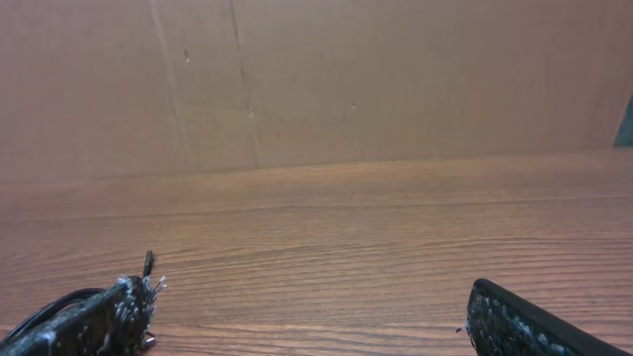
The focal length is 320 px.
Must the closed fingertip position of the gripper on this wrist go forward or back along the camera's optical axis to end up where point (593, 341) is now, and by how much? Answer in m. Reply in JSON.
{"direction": "back", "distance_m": 0.034}

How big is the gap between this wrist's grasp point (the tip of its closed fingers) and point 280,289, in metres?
0.270

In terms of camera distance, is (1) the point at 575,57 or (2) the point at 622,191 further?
(1) the point at 575,57

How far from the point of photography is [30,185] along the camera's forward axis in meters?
0.700

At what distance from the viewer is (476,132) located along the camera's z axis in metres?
0.594

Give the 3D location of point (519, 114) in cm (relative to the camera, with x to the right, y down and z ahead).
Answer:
(37.2, -11.3, 57.5)

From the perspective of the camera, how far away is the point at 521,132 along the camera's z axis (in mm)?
588

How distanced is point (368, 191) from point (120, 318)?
0.470 m

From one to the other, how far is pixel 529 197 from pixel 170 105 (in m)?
0.632

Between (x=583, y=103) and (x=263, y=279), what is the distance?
2.022ft

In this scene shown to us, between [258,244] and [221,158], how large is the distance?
289 millimetres

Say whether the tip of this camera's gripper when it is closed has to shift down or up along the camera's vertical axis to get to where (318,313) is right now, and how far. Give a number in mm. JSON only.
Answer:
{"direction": "down", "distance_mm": 100}

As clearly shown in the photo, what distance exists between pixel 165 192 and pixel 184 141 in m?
0.112

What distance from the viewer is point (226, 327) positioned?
30.9 centimetres

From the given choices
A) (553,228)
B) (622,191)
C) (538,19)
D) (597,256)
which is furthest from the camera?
(538,19)

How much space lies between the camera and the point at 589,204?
432mm

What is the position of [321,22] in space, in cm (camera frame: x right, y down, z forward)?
(1.4, -25.9, 53.5)

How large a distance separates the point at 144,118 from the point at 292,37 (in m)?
0.332

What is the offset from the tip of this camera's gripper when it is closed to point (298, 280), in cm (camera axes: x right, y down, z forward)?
(-1.7, 8.1, 26.3)

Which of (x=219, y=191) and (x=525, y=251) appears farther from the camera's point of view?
(x=219, y=191)

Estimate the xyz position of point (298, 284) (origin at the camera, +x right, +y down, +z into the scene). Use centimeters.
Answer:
(-1.7, 11.9, 35.3)

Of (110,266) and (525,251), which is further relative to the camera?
(110,266)

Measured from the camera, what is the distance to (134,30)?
0.563 meters

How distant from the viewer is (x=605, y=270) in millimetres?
326

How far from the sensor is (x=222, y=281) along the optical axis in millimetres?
368

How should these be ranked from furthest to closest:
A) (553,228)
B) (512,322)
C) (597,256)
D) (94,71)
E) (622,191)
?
(94,71)
(622,191)
(553,228)
(597,256)
(512,322)

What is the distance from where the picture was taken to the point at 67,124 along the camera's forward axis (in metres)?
0.648
